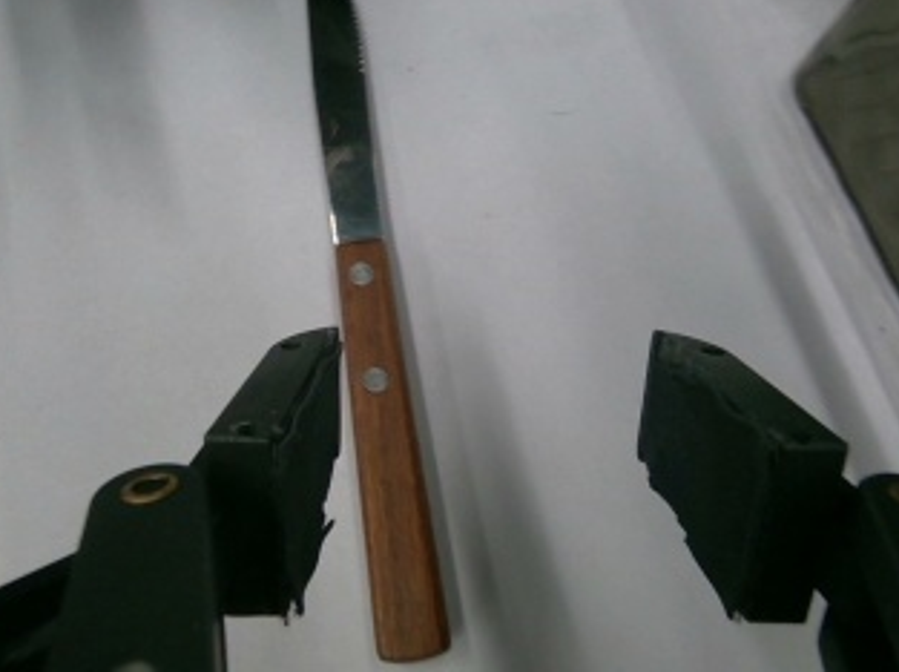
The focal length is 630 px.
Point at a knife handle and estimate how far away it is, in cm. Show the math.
Location: (403, 564)
Edges: (357, 455), (417, 445)
Apparent span = √((417 − 357)² + (455 − 445)²) = 61 px
True span ≈ 1.4 cm
Depth = focal length × true span / apparent span = 630 × 1.4 / 61 = 14.5 cm
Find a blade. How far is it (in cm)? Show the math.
Location: (340, 84)
Edges: (320, 114), (366, 108)
Apparent span = √((366 − 320)² + (114 − 108)²) = 46 px
True span ≈ 1.3 cm
Depth = focal length × true span / apparent span = 630 × 1.3 / 46 = 17.8 cm
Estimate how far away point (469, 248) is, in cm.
16.3
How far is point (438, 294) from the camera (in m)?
0.16
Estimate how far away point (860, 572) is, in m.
0.06
